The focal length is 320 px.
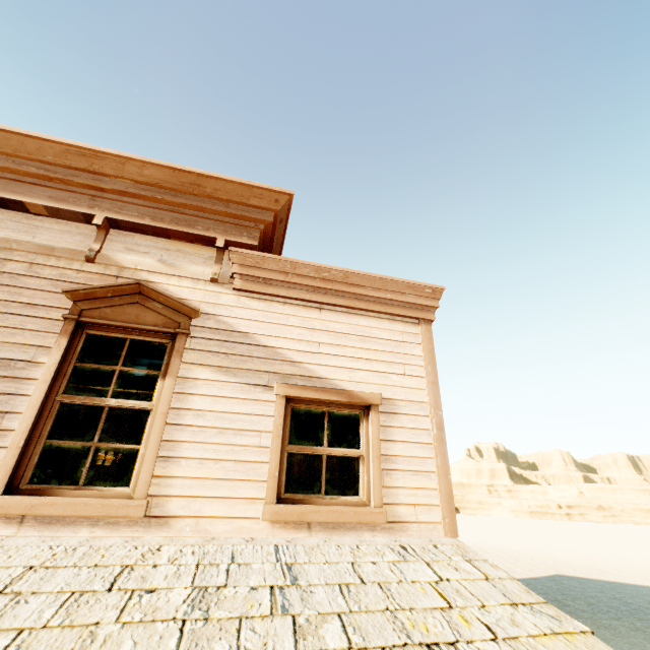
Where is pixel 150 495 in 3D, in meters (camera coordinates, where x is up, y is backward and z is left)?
(-1.58, -3.01, 1.61)

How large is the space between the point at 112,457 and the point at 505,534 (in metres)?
52.5

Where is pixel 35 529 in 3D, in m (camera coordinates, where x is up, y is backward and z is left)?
(-1.71, -2.72, 2.43)

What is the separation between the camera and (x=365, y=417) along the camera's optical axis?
388cm

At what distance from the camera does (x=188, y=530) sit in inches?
117

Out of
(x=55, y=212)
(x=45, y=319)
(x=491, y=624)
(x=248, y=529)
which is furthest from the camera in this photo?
(x=55, y=212)

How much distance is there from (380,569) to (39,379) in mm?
3608

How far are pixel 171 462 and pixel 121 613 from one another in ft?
4.39

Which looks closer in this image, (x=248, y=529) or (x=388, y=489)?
(x=248, y=529)

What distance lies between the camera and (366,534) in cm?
330

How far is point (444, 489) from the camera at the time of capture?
12.0 ft

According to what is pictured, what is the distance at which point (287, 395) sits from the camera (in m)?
3.68

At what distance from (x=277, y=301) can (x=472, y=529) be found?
58.7 m

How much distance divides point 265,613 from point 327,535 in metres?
1.29

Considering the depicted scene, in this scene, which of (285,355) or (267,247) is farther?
(267,247)

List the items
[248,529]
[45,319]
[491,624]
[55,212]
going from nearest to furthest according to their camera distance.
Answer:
[491,624]
[248,529]
[45,319]
[55,212]

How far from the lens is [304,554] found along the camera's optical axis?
2.83 meters

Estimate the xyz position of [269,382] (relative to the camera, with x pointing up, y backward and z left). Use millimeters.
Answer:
(-660, -3740, 637)

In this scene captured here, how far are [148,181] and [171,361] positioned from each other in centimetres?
228

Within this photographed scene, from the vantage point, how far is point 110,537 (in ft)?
9.18

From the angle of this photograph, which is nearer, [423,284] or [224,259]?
[224,259]

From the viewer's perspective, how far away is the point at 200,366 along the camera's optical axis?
3.63 metres

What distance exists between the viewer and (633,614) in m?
14.3
